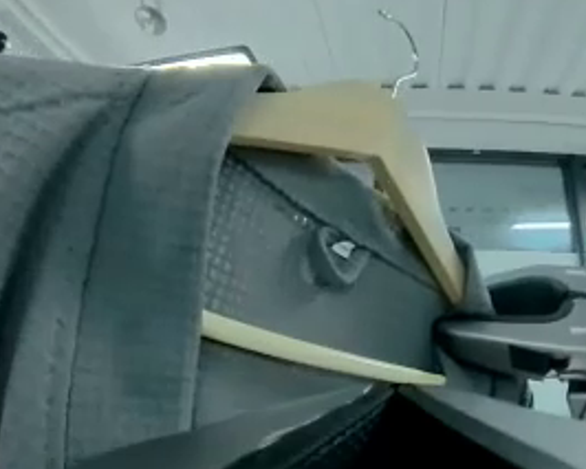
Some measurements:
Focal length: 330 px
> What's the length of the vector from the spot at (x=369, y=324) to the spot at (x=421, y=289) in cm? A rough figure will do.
5
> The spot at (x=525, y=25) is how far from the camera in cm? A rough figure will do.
143
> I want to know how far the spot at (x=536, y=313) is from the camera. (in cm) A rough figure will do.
20
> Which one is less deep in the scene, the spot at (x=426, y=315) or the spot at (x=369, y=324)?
spot at (x=369, y=324)
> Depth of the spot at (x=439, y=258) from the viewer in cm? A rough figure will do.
19
